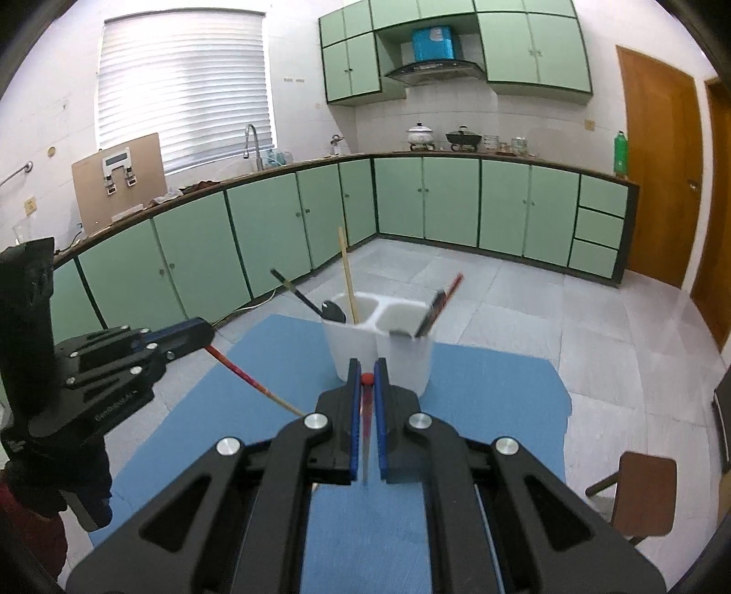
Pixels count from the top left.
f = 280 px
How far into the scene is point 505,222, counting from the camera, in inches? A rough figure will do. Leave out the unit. 70
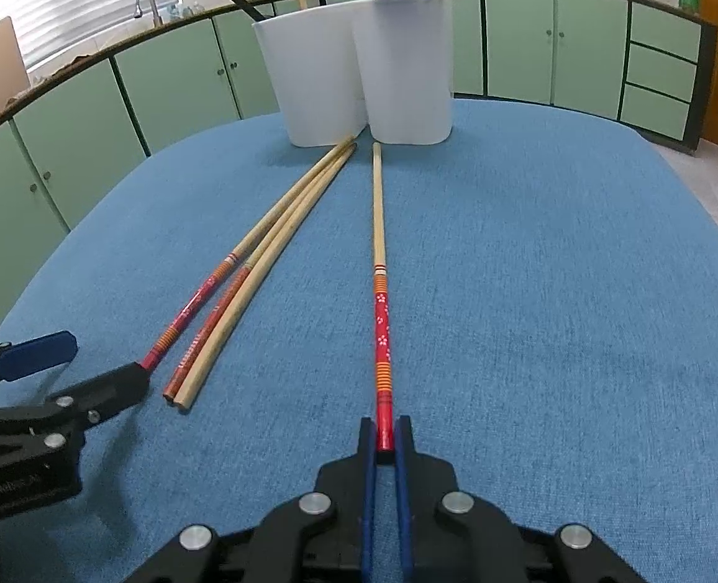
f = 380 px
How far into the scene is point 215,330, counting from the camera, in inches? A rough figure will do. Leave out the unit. 6
